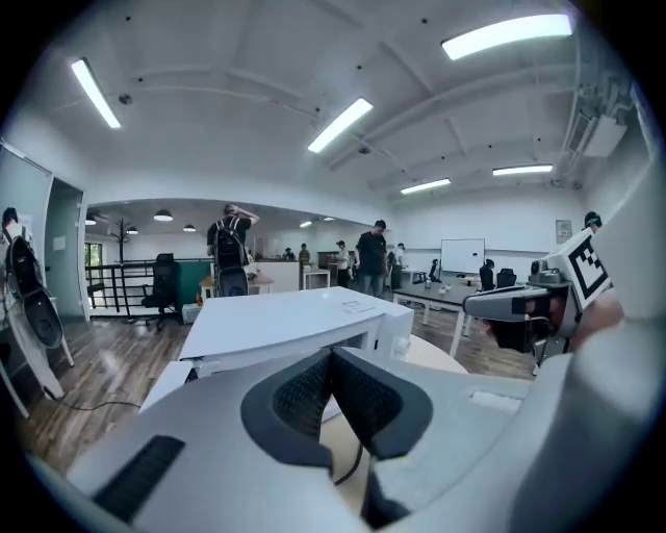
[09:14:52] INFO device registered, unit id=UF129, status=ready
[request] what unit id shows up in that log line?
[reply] the unit id is UF129.
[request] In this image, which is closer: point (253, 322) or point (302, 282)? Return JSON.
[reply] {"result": "point (253, 322)"}
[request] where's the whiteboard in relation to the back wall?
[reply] the whiteboard is standing in front of the white back wall.
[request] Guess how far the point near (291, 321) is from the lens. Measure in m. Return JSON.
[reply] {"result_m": 0.32}
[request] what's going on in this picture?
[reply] it's a wide fisheye view of a bright, white-walled room with a wooden-look floor, where several people are standing around among tables and chairs, seen from behind a dark two-jaw gripper.
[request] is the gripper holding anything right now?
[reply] no, its dark jaws look closed together with nothing between them.
